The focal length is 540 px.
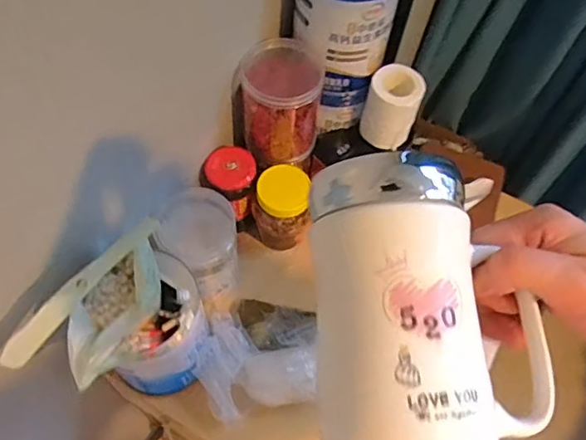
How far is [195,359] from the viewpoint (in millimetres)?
636

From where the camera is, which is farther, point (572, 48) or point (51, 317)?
point (572, 48)

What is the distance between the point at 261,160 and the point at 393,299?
1.741ft

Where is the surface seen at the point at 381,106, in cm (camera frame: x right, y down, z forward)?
(11.5, -14.7, 70.8)

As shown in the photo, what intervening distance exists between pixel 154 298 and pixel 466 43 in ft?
2.27

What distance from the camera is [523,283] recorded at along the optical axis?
0.24 m

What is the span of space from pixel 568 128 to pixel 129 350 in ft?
2.69

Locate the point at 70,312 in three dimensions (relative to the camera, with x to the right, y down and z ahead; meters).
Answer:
(-0.190, 0.079, 0.465)

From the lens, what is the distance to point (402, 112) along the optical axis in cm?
69.2

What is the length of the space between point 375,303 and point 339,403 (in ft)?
0.15

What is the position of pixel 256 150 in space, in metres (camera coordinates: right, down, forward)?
(-0.050, -0.093, 0.730)

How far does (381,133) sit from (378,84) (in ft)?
0.23

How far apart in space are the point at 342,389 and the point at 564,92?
0.86m

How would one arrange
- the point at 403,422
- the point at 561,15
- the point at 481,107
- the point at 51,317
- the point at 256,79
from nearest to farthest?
the point at 403,422, the point at 51,317, the point at 256,79, the point at 561,15, the point at 481,107

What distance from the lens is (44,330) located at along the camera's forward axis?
45.9cm

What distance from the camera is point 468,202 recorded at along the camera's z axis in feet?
2.56

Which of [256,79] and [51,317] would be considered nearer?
[51,317]

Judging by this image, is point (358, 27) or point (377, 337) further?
point (358, 27)

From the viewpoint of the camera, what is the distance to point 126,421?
1093 mm

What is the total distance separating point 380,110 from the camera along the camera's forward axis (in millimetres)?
714

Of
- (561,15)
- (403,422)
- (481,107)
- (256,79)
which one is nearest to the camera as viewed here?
(403,422)

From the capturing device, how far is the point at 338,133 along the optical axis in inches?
31.54

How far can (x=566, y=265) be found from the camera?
23.7 centimetres
